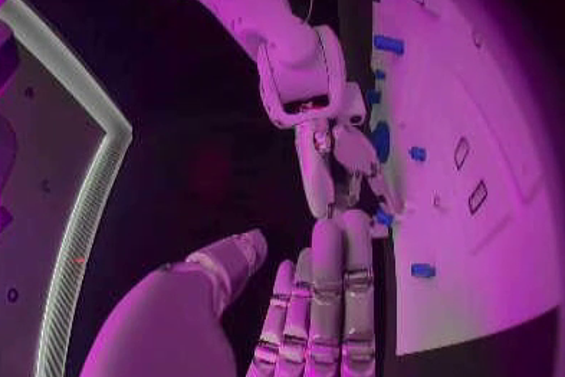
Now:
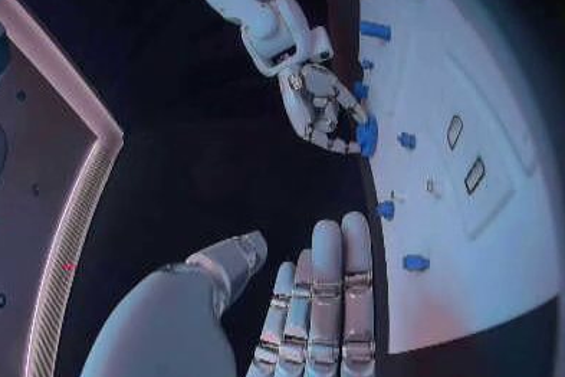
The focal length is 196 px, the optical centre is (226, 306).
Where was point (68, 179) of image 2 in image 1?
[78, 175]
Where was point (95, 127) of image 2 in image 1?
[104, 123]
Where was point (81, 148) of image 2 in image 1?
[90, 145]
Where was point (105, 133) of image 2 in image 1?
[115, 129]
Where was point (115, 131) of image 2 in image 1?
[125, 127]
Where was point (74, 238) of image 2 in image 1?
[84, 233]
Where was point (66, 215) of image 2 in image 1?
[77, 210]
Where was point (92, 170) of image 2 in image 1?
[102, 166]
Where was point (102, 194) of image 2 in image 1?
[112, 190]
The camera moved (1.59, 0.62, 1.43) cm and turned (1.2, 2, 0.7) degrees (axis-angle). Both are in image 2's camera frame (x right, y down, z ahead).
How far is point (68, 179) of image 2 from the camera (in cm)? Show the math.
In image 1: (78, 175)
Lens distortion: too large to triangulate
Depth by eye: about 118.3 cm
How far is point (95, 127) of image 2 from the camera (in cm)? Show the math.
In image 1: (104, 123)
Lens distortion: too large to triangulate
Depth by eye: about 137.7 cm
